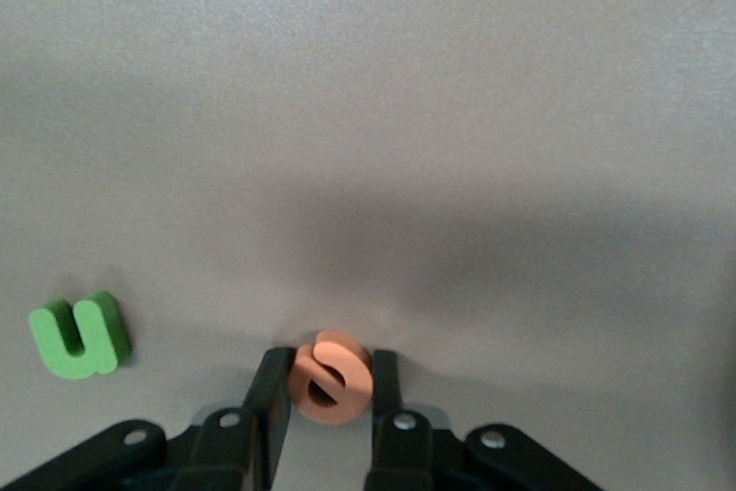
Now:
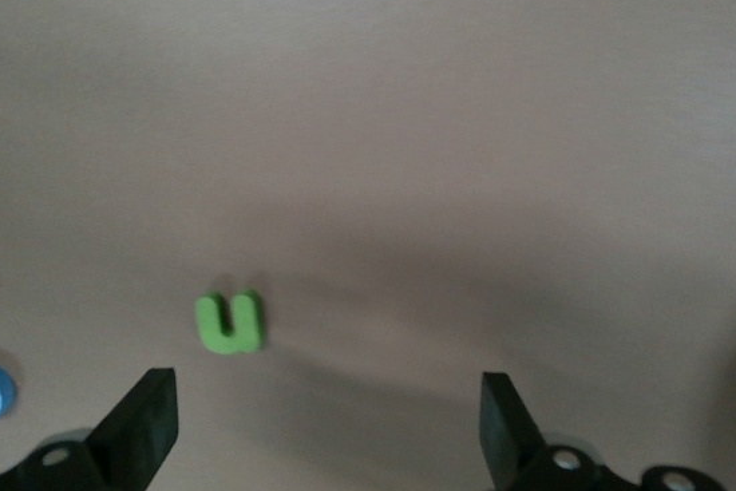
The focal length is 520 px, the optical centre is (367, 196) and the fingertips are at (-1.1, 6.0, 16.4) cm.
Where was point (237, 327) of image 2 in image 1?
[85, 342]
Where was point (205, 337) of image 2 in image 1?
[48, 360]
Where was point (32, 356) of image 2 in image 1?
out of view
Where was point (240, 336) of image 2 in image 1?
[91, 354]
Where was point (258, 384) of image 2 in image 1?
[132, 411]
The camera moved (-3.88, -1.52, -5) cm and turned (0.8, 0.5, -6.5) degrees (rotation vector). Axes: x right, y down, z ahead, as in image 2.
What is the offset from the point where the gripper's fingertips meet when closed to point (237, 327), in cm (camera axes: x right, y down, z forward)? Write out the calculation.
Match in image 1: (85, 342)
Lens distortion: small
Corrected for the turn = (85, 342) rotated by (-0.8, -0.5, 6.5) degrees = (63, 317)
Disparity in x = 63 - 237 = -174 px
Pixels from centre = 63 - 367 = -304 px
Depth = (focal length × move right - pixels from centre × move ahead) / disparity = (520 × (-3.88) - (-304) × (-5)) / (-174) = (-2017.6 - 1520) / (-174) = -3537.6 / (-174) = 20.3 cm
Right of the camera = (x - centre x) × depth / focal length = (237 - 367) × 20.3 / 520 = -5.1 cm
Down from the camera = (y - centre y) × depth / focal length = (327 - 196) × 20.3 / 520 = 5.1 cm
From the fingertips = (right, down, depth) - fingertips = (-5.1, 5.1, 20.3) - (-1.1, 6.0, 16.4) = (-4.0, -0.9, 3.9) cm
Would the fingertips close on that exact spot? no
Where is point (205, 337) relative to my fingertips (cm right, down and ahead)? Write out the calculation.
Match in image 1: (48, 360)
Lens distortion: small
Corrected for the turn = (48, 360) rotated by (-0.8, -0.5, 6.5) degrees = (23, 331)
Disparity in x = 23 - 205 = -182 px
Pixels from centre = 23 - 367 = -344 px
Depth = (focal length × move right - pixels from centre × move ahead) / disparity = (520 × (-3.88) - (-344) × (-5)) / (-182) = (-2017.6 - 1720) / (-182) = -3737.6 / (-182) = 20.5 cm
Right of the camera = (x - centre x) × depth / focal length = (205 - 367) × 20.5 / 520 = -6.4 cm
Down from the camera = (y - centre y) × depth / focal length = (337 - 196) × 20.5 / 520 = 5.6 cm
From the fingertips = (right, down, depth) - fingertips = (-6.4, 5.6, 20.5) - (-1.1, 6.0, 16.4) = (-5.3, -0.4, 4.1) cm
Would the fingertips close on that exact spot? no
